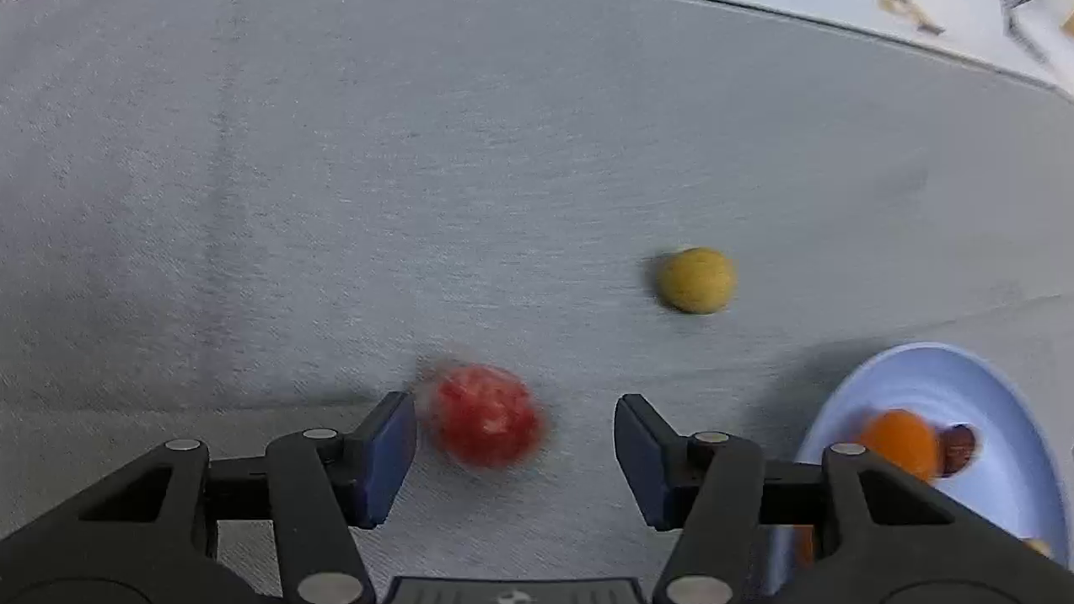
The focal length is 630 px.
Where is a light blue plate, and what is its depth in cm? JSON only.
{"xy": [1012, 486], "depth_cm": 22.1}
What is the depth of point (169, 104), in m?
0.215
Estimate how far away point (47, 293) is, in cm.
17.0
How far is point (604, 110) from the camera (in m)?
0.270
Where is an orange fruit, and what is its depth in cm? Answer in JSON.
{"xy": [899, 436], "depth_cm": 19.5}
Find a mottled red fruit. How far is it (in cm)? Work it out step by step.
Position in the image: (487, 421)
Edge pixels: (432, 416), (540, 416)
Span in pixels = 540 - 432 = 108 px
Real span ≈ 3.2 cm
Depth = focal length * real span / span in pixels = 630 * 3.2 / 108 = 18.7 cm
